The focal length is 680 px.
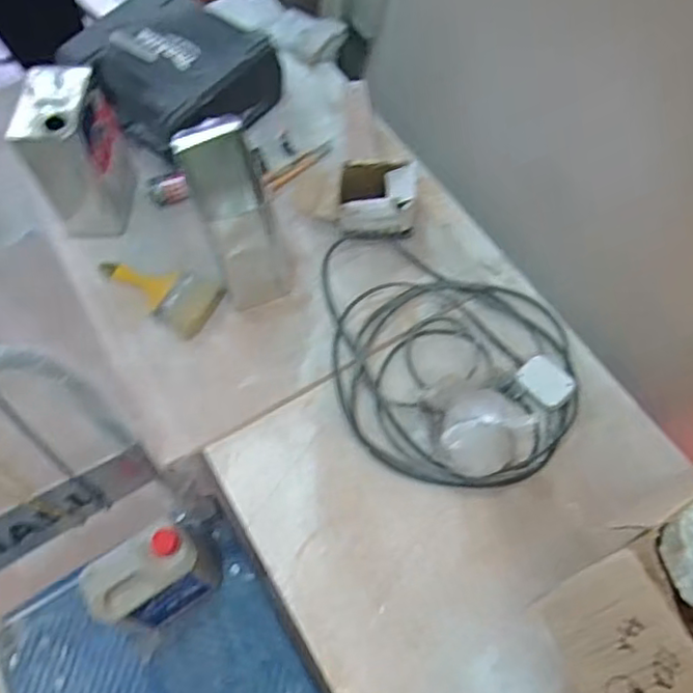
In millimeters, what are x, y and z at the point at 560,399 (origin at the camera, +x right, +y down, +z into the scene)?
(320, 80, 1014)

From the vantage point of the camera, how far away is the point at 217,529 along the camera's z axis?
1.304 m

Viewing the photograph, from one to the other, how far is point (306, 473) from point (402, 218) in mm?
445

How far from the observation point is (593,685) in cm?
66.0

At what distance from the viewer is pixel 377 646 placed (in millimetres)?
900

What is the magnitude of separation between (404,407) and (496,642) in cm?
34.9

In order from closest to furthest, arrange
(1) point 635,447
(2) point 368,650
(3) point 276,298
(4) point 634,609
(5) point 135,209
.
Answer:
(4) point 634,609 < (2) point 368,650 < (1) point 635,447 < (3) point 276,298 < (5) point 135,209

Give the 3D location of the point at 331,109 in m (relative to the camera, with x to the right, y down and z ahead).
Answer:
(-0.028, -0.447, 1.277)

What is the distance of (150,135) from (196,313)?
0.309 metres

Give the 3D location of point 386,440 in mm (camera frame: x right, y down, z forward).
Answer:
(60, 142, 1026)

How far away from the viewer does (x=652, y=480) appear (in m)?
0.972

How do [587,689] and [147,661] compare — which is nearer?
[587,689]

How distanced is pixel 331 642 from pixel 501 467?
12.85 inches

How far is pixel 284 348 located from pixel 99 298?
0.312 metres

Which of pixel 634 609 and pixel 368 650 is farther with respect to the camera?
pixel 368 650

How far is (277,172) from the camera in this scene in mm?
1190

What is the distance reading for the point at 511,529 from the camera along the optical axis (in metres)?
0.978

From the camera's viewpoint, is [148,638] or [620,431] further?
[148,638]

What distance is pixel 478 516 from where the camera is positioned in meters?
0.981

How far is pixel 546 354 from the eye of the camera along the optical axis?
3.479 ft

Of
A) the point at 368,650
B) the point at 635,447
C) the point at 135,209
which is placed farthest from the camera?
the point at 135,209

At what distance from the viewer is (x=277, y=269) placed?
106.9 centimetres

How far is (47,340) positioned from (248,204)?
0.829 meters
